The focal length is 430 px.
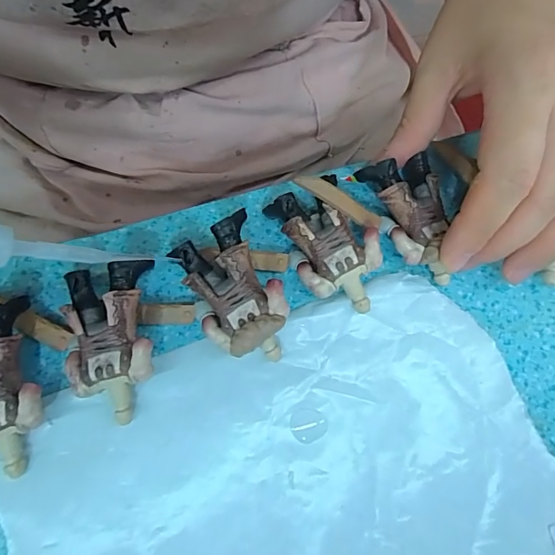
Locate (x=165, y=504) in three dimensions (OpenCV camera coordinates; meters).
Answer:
(-0.042, 0.080, 0.170)

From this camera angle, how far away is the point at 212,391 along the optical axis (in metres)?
0.181

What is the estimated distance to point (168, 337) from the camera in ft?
0.609

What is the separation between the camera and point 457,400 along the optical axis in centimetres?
18.8

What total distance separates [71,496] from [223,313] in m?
0.084

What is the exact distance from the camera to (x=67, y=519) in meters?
0.166

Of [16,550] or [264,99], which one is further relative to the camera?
[264,99]

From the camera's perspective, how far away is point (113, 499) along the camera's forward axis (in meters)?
0.169

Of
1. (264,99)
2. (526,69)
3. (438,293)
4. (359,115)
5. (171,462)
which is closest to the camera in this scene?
(526,69)

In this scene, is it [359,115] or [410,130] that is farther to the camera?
[359,115]

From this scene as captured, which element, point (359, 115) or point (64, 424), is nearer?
point (64, 424)

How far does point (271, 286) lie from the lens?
6.67 inches

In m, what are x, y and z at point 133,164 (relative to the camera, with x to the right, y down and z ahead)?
(-0.104, -0.082, 0.293)

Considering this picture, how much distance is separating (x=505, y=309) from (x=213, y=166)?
200 millimetres

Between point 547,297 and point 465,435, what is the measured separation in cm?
7.2

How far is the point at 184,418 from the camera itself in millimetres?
177

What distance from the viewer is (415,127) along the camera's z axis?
0.619 ft

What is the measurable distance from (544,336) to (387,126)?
8.83 inches

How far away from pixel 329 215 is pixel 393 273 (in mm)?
40

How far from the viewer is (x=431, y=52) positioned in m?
0.180

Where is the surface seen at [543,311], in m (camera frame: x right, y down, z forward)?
(0.117, 0.013, 0.198)

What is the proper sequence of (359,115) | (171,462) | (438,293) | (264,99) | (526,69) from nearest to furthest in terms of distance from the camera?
(526,69) < (171,462) < (438,293) < (264,99) < (359,115)

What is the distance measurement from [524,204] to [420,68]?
77 millimetres
